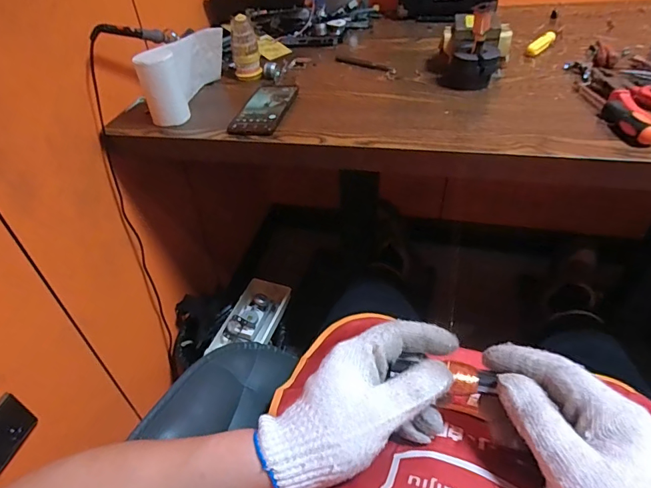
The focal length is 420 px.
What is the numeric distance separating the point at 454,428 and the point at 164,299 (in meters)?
0.706

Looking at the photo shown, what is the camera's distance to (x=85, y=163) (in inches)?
24.25

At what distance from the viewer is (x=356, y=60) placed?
2.590ft

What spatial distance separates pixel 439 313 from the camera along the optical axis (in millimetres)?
1264

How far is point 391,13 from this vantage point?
96.2 centimetres

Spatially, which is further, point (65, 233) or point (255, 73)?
point (255, 73)

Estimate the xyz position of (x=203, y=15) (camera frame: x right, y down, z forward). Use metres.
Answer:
(-0.257, -0.481, 0.866)

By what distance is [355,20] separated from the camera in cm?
93.1

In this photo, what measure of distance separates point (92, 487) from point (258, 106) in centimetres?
53.8

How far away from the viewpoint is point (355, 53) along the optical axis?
2.707 ft

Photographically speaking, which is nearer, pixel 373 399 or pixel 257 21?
pixel 373 399

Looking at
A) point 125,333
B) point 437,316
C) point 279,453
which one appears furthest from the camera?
point 437,316

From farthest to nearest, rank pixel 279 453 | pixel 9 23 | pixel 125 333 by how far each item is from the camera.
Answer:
1. pixel 125 333
2. pixel 9 23
3. pixel 279 453

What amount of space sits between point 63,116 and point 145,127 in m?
0.123

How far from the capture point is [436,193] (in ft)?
4.317

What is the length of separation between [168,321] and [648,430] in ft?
2.793

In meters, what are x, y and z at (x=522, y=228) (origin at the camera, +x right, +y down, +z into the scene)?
(0.534, -0.043, 1.220)

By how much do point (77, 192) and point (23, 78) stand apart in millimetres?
178

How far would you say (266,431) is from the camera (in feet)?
0.986

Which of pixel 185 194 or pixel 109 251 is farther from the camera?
pixel 185 194

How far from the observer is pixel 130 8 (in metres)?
0.657

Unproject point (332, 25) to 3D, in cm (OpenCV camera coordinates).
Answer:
(1.2, -46.4, 90.5)

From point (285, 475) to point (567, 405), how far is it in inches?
7.42
